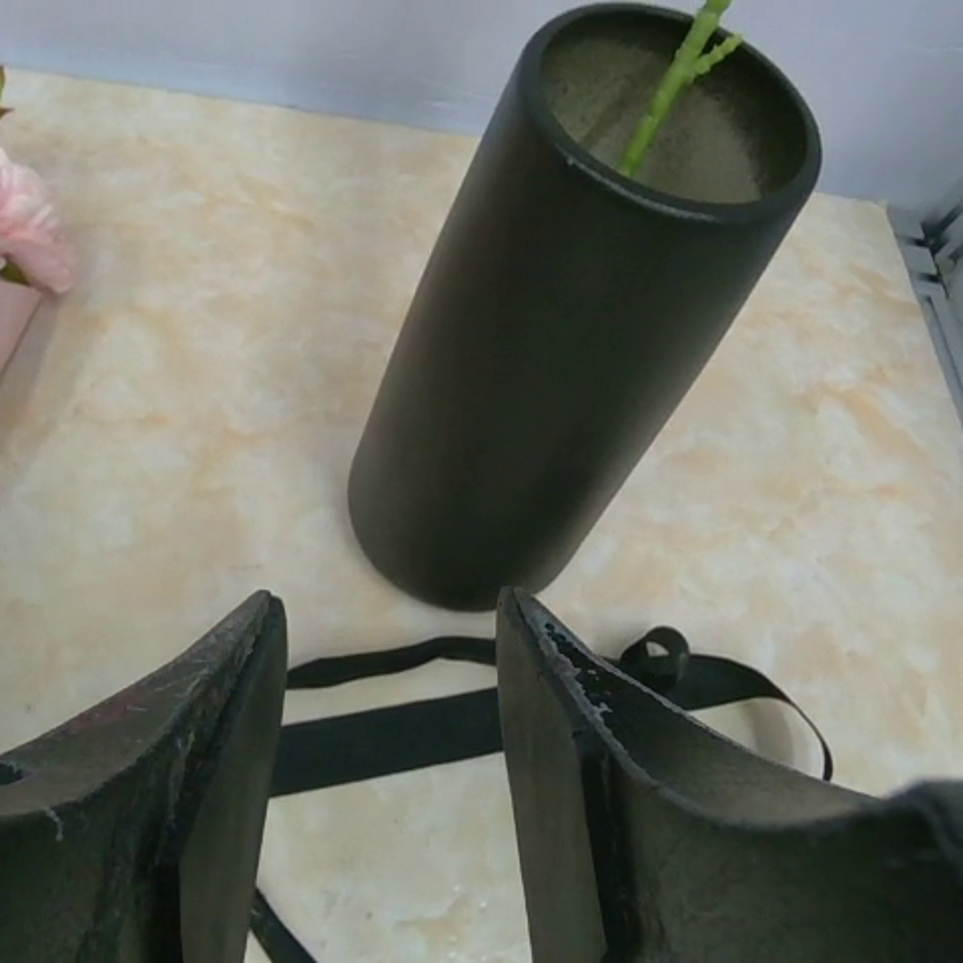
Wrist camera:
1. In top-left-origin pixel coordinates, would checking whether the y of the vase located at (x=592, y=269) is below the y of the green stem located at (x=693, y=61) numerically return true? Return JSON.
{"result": "no"}
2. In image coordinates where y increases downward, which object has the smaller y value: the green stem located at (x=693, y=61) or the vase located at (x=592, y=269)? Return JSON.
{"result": "the green stem"}
